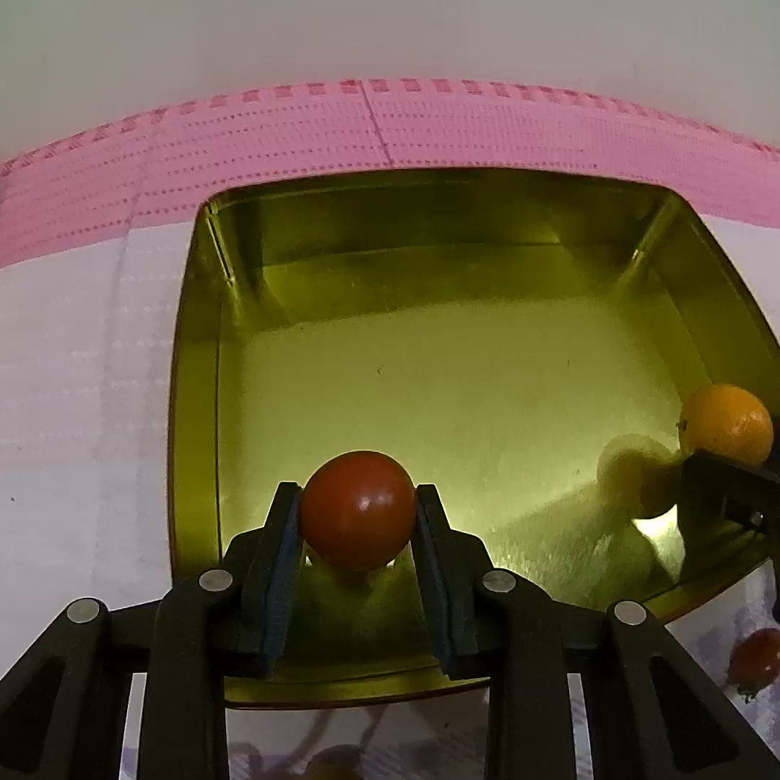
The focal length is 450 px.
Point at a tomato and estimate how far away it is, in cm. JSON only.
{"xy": [358, 503], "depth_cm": 10.2}
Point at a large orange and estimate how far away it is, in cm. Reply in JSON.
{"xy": [727, 421], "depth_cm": 11.1}
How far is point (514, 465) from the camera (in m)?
0.158
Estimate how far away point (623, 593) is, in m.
0.132
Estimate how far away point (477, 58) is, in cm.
28.8
